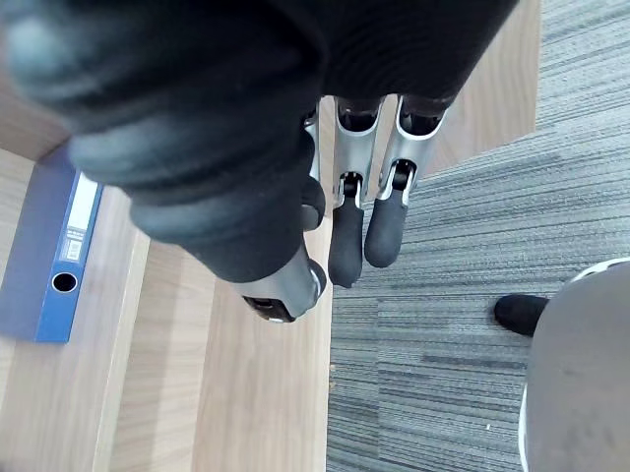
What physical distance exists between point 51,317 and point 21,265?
12.4 cm

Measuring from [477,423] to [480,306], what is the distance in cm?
19.5

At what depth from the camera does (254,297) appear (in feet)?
0.282

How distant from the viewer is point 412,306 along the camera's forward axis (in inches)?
23.72

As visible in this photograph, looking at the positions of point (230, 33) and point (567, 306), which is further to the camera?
point (567, 306)

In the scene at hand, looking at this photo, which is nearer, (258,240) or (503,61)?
(258,240)

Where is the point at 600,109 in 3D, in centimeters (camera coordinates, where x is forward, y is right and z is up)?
(50.3, 51.1, 23.6)

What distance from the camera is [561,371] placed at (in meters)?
0.154

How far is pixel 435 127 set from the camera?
11.2 cm

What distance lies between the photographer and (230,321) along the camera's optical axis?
73.9 centimetres

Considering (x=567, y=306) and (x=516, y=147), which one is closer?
(x=567, y=306)

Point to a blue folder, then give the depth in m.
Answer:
(49,256), 0.375 m

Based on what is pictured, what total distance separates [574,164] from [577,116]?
0.093 meters

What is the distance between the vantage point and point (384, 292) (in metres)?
0.643

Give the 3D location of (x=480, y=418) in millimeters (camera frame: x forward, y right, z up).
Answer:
(493, 292, -289)

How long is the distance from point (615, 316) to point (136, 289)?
402mm

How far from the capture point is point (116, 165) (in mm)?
46

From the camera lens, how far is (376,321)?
0.637 meters
